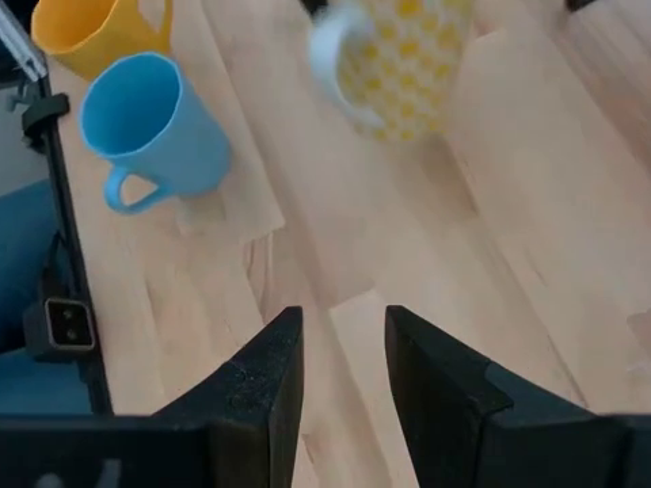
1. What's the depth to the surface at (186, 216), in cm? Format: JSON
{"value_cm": 38.9}
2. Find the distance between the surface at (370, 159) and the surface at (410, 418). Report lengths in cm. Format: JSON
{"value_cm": 29.3}
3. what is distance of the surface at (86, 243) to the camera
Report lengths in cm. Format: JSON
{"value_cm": 40.9}
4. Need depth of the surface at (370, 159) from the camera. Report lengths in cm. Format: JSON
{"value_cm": 36.2}
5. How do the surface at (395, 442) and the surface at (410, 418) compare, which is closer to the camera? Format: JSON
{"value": "surface at (410, 418)"}
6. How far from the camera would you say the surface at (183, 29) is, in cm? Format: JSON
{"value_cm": 45.3}
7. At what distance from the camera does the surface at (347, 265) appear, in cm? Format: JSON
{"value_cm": 34.2}
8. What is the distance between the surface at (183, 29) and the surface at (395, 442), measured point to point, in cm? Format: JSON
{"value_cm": 43.8}
